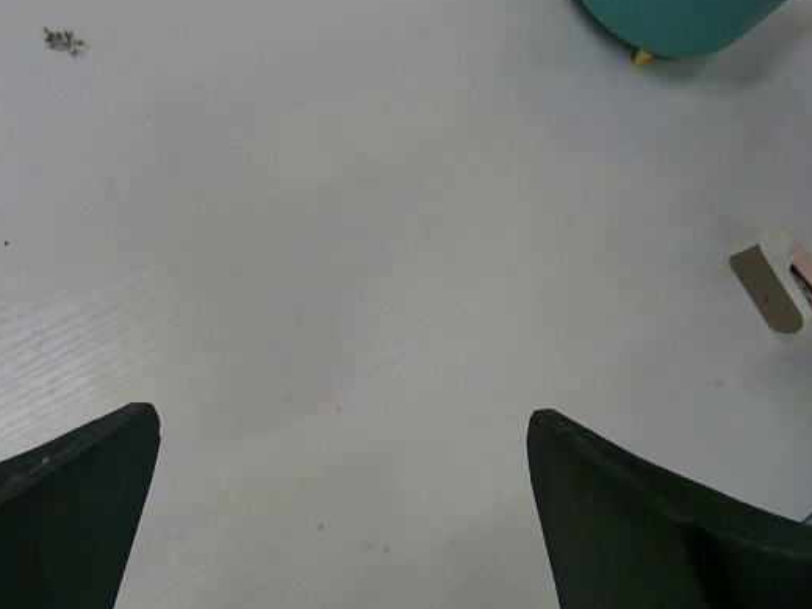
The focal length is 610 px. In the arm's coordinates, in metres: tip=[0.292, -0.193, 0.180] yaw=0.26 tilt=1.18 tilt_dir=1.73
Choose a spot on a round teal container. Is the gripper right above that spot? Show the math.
Round teal container: at (668, 10)
Spot straight below the gripper: (275, 472)
Error right in the picture ≈ 0.211 m
Error up in the picture ≈ 0.266 m
Picture right, in the arm's axes = (cos(yaw), sin(yaw)) = (cos(0.26), sin(0.26)) = (0.966, 0.257)
Picture up, in the arm's axes = (-sin(yaw), cos(yaw)) = (-0.257, 0.966)
Move = error right * picture right + error up * picture up = 0.211 * (0.966, 0.257) + 0.266 * (-0.257, 0.966) = (0.135, 0.311) m
Target = tip + move = (0.292, -0.193) + (0.135, 0.311) = (0.427, 0.118) m
Length of the move = sqrt(0.135^2 + 0.311^2) = 0.339 m
Lined up (within 0.02 m)? 0.339 >= 0.02, so no
